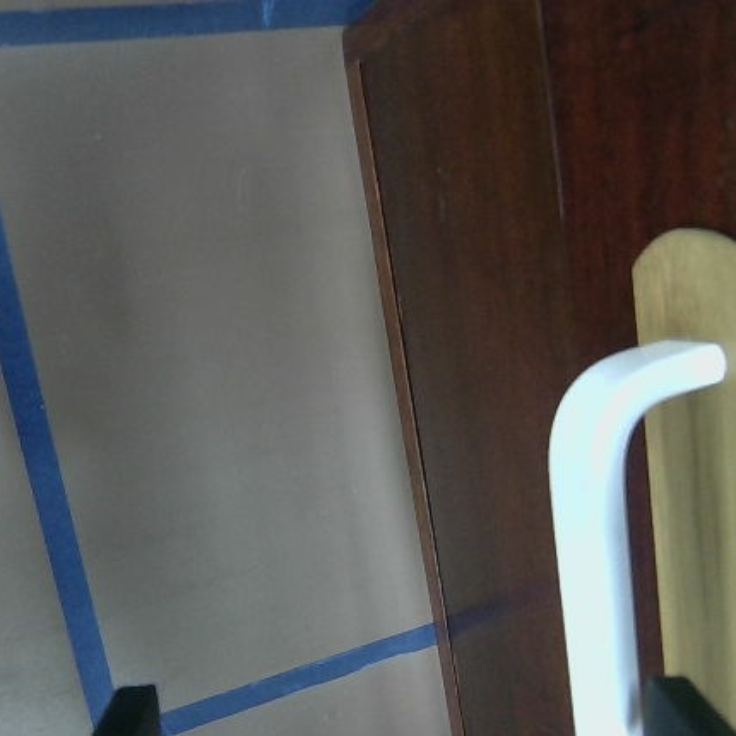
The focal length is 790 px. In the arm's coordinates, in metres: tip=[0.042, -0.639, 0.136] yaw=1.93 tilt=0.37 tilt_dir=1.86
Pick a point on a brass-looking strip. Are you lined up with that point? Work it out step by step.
Brass-looking strip: at (707, 514)
Going straight down, the gripper lands at: (234, 524)
Gap right in the image: about 0.057 m
Gap up in the image: about 0.036 m
Image right, in the arm's axes = (cos(yaw), sin(yaw)) = (cos(1.93), sin(1.93)) = (-0.352, 0.936)
Image up, in the arm's axes = (-sin(yaw), cos(yaw)) = (-0.936, -0.352)
Move = gap right * image right + gap up * image up = 0.057 * (-0.352, 0.936) + 0.036 * (-0.936, -0.352) = (-0.054, 0.041) m
Goal = tip + move = (0.042, -0.639) + (-0.054, 0.041) = (-0.012, -0.598) m
Distance to move = sqrt((-0.054)^2 + 0.041^2) = 0.068 m
Lined up (within 0.02 m)? 0.068 >= 0.02, so no
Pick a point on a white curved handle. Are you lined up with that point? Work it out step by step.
White curved handle: at (591, 567)
Going straight down, the gripper lands at: (234, 524)
Gap right in the image: about 0.029 m
Gap up in the image: about 0.030 m, after correcting for the viewing angle (in raw pixels, the point is below the landing spot)
Image right, in the arm's axes = (cos(yaw), sin(yaw)) = (cos(1.93), sin(1.93)) = (-0.352, 0.936)
Image up, in the arm's axes = (-sin(yaw), cos(yaw)) = (-0.936, -0.352)
Move = gap right * image right + gap up * image up = 0.029 * (-0.352, 0.936) + 0.030 * (-0.936, -0.352) = (-0.038, 0.017) m
Goal = tip + move = (0.042, -0.639) + (-0.038, 0.017) = (0.004, -0.622) m
Distance to move = sqrt((-0.038)^2 + 0.017^2) = 0.042 m
Lined up (within 0.02 m)? 0.042 >= 0.02, so no
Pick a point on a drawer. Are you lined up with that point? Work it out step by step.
Drawer: at (486, 478)
Going straight down, the gripper lands at: (234, 524)
Gap right in the image: about 0.068 m
Gap up in the image: about 0.022 m
Image right, in the arm's axes = (cos(yaw), sin(yaw)) = (cos(1.93), sin(1.93)) = (-0.352, 0.936)
Image up, in the arm's axes = (-sin(yaw), cos(yaw)) = (-0.936, -0.352)
Move = gap right * image right + gap up * image up = 0.068 * (-0.352, 0.936) + 0.022 * (-0.936, -0.352) = (-0.045, 0.056) m
Goal = tip + move = (0.042, -0.639) + (-0.045, 0.056) = (-0.003, -0.583) m
Distance to move = sqrt((-0.045)^2 + 0.056^2) = 0.072 m
Lined up (within 0.02 m)? 0.072 >= 0.02, so no
